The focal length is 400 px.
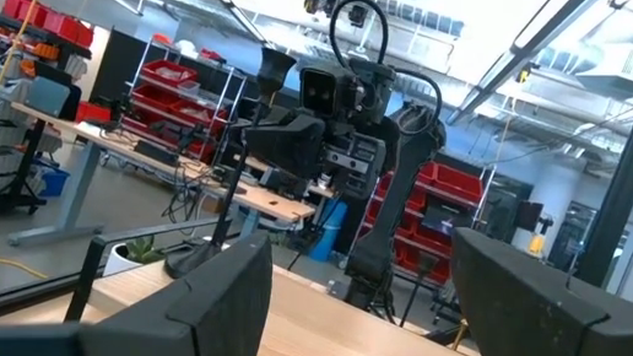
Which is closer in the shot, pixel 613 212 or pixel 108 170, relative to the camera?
pixel 613 212

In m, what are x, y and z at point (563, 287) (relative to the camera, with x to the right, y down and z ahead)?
(0.044, 0.020, 0.069)

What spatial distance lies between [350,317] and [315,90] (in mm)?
226

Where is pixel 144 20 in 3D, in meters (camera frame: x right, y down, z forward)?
(-2.053, -1.880, 4.785)

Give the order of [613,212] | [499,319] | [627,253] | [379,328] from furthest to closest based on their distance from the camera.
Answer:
[627,253] > [613,212] > [379,328] > [499,319]

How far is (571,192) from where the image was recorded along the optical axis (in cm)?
421.6

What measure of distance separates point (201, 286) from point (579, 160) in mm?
5113

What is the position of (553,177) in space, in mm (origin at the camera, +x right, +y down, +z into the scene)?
(2618, -6, 4271)

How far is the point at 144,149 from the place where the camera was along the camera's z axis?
7.467ft

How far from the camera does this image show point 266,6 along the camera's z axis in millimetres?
4533

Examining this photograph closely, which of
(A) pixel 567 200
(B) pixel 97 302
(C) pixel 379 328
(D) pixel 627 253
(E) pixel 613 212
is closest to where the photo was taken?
(B) pixel 97 302

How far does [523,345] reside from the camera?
74mm

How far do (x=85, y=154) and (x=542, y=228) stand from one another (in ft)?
14.32

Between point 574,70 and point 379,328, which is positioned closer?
point 379,328

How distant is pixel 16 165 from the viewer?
2.71 meters

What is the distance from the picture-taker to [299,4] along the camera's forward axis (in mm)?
4469

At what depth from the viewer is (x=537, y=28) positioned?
251.6cm

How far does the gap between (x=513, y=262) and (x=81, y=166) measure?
10.174 feet

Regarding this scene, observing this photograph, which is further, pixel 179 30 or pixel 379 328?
pixel 179 30

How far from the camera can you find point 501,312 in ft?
0.26

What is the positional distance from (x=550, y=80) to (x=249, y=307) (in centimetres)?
456.2

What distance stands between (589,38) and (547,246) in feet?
7.01

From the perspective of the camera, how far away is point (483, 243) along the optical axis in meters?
0.09
